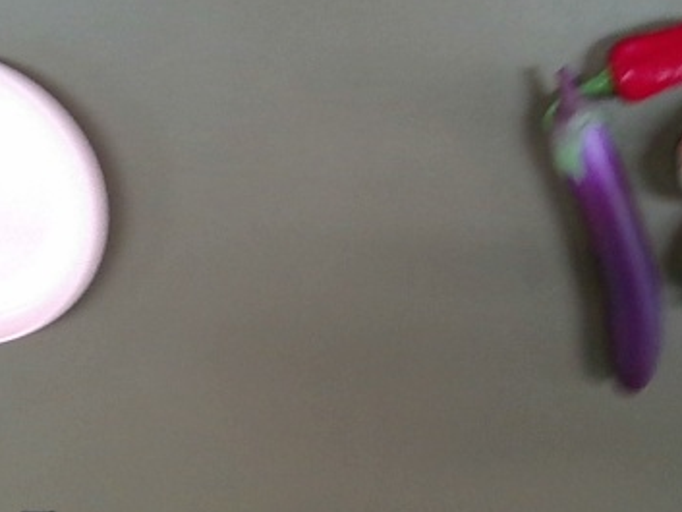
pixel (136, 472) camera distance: 57 cm.
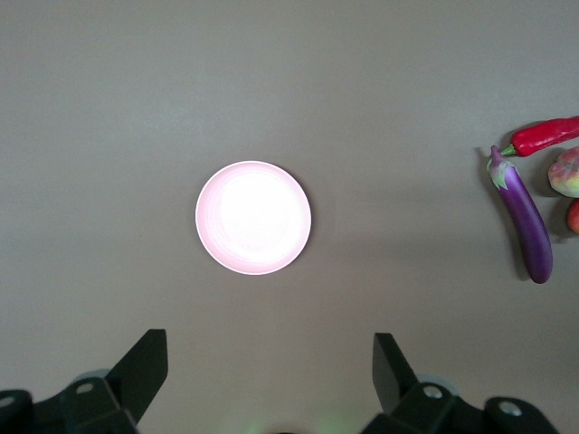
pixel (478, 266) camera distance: 62 cm.
